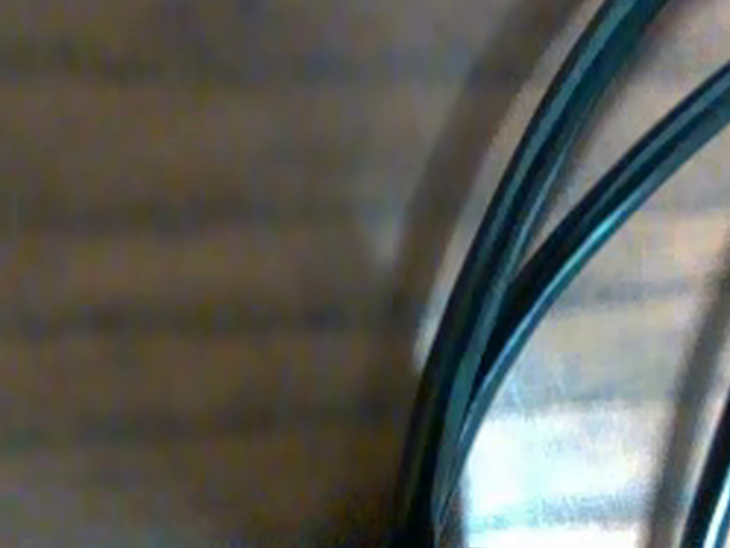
Point <68, 180> — depth? Tell me briefly.

79mm from the camera.

What's the camera's distance to point <628, 24>? Tell me briefly.

Somewhere near 85mm.

What's the range from the camera to point <549, 194>? Answer in a sentence.

The depth is 89mm.

Can you tell if point <576, 36> is more than 100mm away from the camera? Write 1 for yes and 0 for no.

0

How far apart, point to point, are point <576, 36> and point <174, 247>? Tell me briefly.

roughly 41mm

